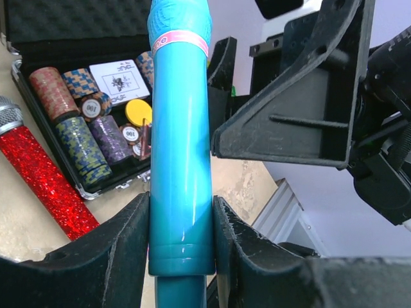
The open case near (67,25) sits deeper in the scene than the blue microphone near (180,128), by 10 inches.
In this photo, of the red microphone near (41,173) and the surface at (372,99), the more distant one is the red microphone near (41,173).
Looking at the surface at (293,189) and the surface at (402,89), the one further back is the surface at (293,189).
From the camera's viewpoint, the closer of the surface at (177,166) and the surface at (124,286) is the surface at (124,286).
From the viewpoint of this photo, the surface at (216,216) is 5 inches away.
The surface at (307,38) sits 7 inches from the camera.
